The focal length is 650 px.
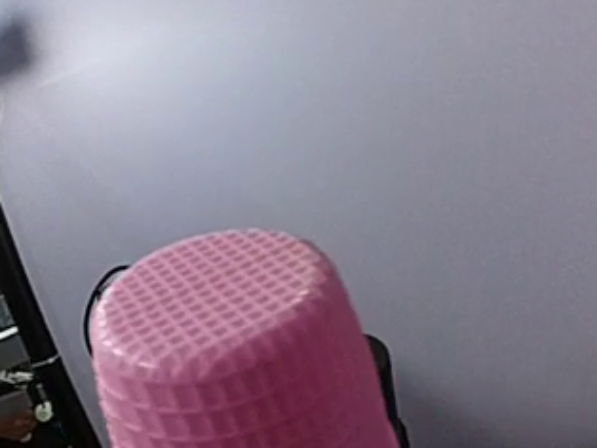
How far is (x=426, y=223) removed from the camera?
0.778m

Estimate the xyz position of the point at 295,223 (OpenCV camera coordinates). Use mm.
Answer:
(-3, -1, 789)

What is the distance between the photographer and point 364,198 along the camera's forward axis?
780mm

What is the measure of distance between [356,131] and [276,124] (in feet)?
0.315

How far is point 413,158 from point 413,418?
0.333 metres

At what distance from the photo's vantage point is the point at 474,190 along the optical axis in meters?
0.769

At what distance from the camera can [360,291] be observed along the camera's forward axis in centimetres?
79.3

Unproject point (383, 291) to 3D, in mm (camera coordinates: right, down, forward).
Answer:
(103, 83, 791)

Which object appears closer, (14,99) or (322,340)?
(322,340)

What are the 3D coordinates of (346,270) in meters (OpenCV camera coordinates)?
(0.059, 0.057, 0.791)

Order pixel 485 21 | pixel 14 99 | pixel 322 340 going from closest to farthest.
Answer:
1. pixel 322 340
2. pixel 485 21
3. pixel 14 99

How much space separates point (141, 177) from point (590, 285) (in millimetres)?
584

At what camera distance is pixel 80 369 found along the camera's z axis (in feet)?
2.726

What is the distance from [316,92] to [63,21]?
13.44 inches

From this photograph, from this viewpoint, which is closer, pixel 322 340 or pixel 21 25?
pixel 322 340

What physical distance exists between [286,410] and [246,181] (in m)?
0.697

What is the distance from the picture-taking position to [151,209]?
0.799 m

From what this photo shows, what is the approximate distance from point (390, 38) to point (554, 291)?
0.376m

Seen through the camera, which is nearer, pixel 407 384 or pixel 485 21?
pixel 485 21

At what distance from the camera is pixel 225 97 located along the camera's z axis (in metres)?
0.777

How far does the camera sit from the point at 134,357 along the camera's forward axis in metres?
0.098

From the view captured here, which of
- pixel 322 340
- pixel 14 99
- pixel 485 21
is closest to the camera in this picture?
pixel 322 340

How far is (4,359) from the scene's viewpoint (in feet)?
3.072
